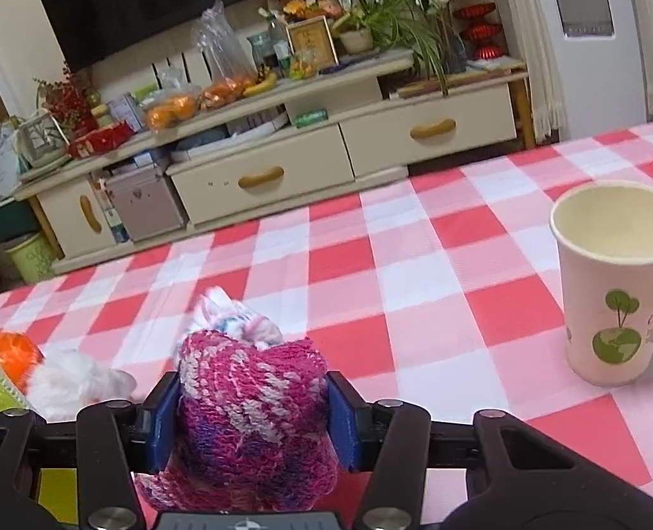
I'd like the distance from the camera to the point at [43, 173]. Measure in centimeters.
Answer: 138.4 cm
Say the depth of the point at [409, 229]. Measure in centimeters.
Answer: 36.4 cm
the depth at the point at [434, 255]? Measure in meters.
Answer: 0.322 m
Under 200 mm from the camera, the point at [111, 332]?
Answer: nope
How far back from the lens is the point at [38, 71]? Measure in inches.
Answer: 56.1 in
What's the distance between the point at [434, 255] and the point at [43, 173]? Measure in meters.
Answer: 1.515 m
